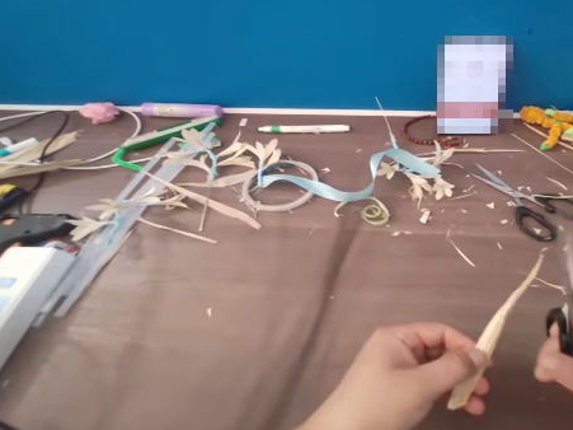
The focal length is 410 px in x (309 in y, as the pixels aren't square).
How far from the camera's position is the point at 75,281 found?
0.486 metres

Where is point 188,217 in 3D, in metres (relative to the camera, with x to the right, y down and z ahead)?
(-0.100, -0.001, 0.502)

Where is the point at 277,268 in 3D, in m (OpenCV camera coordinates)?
(-0.004, 0.066, 0.437)

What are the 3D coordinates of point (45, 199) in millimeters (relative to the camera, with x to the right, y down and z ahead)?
(-269, -33, 574)

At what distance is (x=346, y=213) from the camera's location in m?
0.448

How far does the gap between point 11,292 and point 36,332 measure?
5.3 cm

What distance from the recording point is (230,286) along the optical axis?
44.2 cm

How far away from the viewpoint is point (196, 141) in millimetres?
542

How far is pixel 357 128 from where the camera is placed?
518 mm

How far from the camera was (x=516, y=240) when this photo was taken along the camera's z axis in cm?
37.7

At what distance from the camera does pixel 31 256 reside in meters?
0.488

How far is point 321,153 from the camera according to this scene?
508 millimetres

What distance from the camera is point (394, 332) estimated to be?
280 mm
